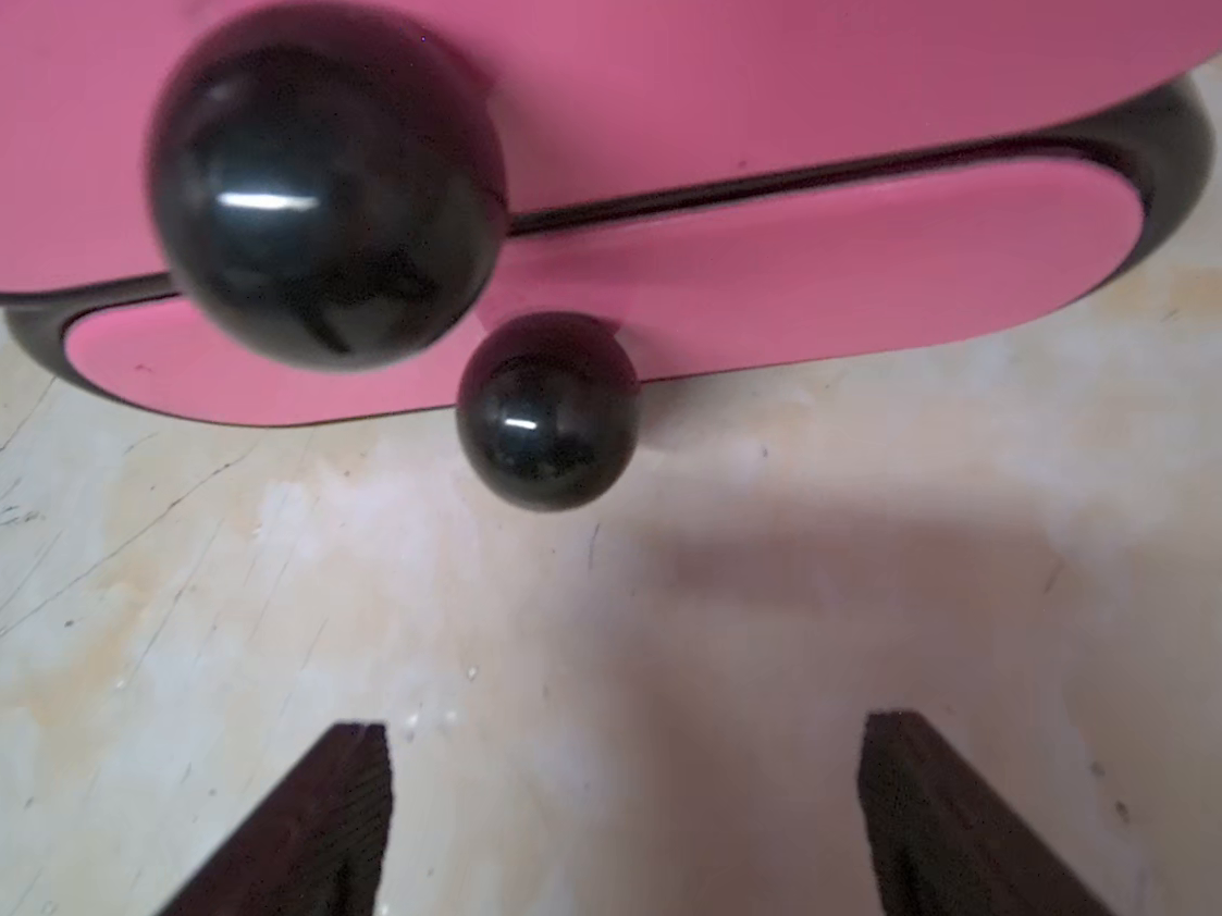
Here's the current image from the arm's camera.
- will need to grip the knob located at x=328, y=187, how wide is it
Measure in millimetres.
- 30 mm.
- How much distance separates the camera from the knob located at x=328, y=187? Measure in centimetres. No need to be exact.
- 6 cm.
